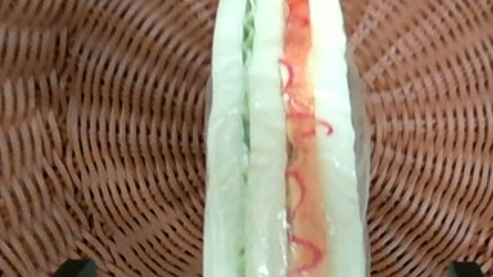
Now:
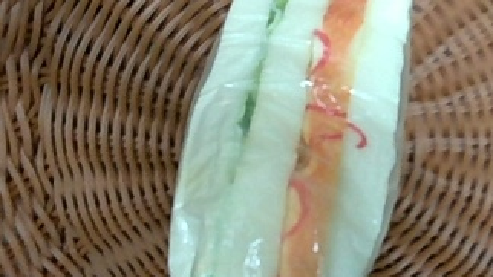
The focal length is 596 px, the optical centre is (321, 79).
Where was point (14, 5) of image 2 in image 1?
[45, 32]
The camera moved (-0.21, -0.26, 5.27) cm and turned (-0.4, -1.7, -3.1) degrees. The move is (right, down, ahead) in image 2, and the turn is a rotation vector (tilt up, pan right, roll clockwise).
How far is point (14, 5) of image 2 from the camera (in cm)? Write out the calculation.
Match in image 1: (45, 32)
Lens distortion: small
Without the rotation = (45, 32) rotated by (0.4, 1.7, 3.1) degrees = (69, 14)
Disparity in x = 69 - 14 = 55 px
Pixels from centre = 69 - 321 = -252 px
Depth = (focal length * move right - pixels from centre * move ahead) / disparity = (596 * (-0.21) - (-252) * 5.27) / 55 = (-125.16 - (-1328.04)) / 55 = 1202.88 / 55 = 21.9 cm
